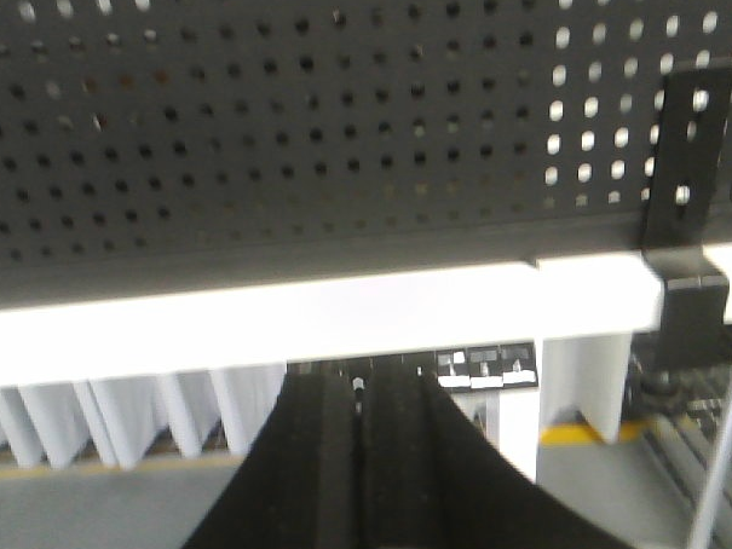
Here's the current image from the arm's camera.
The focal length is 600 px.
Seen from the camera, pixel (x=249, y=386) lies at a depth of 1283 mm.
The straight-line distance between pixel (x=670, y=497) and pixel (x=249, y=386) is 851 mm.
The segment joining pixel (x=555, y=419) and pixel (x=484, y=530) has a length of 1371 mm.
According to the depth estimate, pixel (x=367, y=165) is 294 mm from the camera.
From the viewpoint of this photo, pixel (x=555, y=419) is 1345 mm away.
